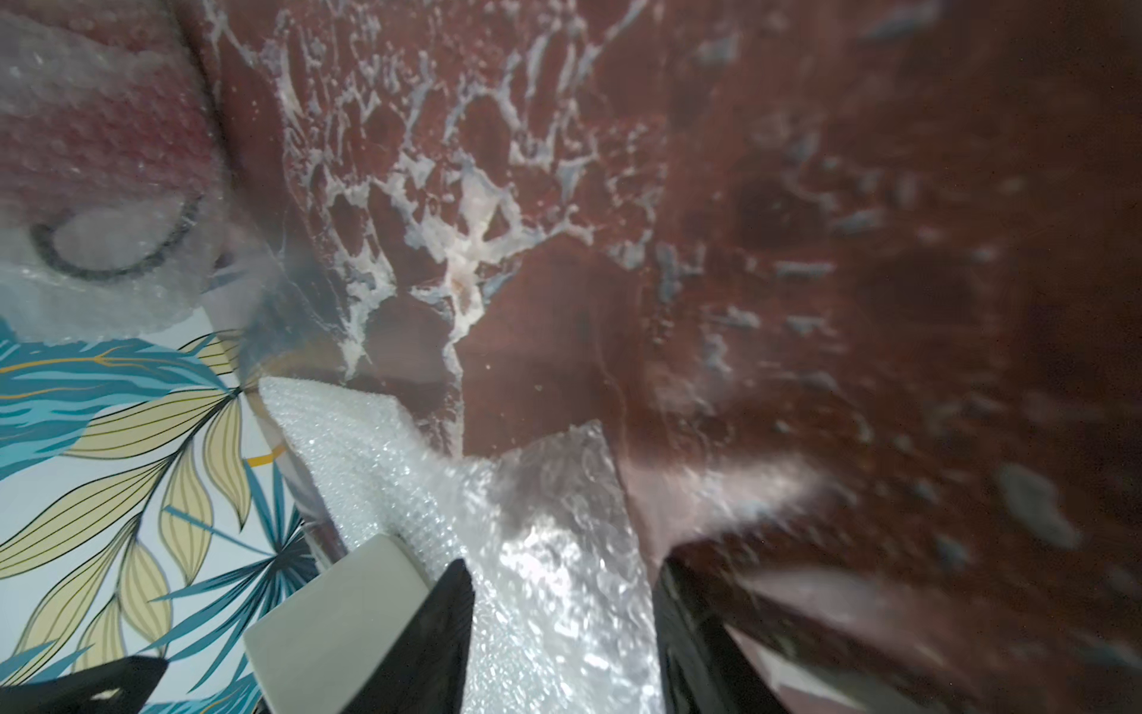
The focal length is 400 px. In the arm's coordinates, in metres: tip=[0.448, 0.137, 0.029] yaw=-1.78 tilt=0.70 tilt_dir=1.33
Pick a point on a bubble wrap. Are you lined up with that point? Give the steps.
Bubble wrap: pixel (557, 556)
Going straight down, the gripper lands at: (603, 533)
Error right in the picture ≈ -0.016 m
Error up in the picture ≈ -0.020 m
Picture right, in the arm's axes = (cos(yaw), sin(yaw)) = (cos(-1.78), sin(-1.78)) = (-0.208, -0.978)
Picture up, in the arm's axes = (-sin(yaw), cos(yaw)) = (0.978, -0.208)
Move = error right × picture right + error up × picture up = -0.016 × (-0.208, -0.978) + (-0.020) × (0.978, -0.208) = (-0.016, 0.020) m
New position = tip + move = (0.448, 0.137) + (-0.016, 0.020) = (0.432, 0.157) m
Distance to move = √((-0.016)² + 0.020²) = 0.026 m
Lined up (within 0.02 m)? 0.026 ≥ 0.02, so no
